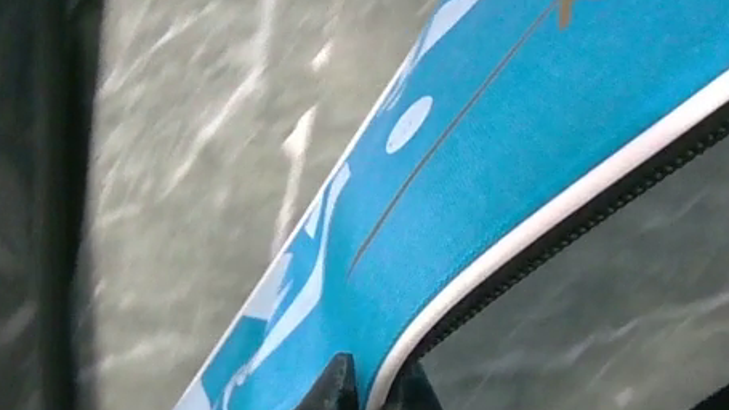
Relative to the jaws, the side-to-side position of the blue cover @ (614, 50) is 4.2 centimeters to the right.
The approach depth from the fingertips to the blue cover @ (614, 50) is about 2.9 centimeters.
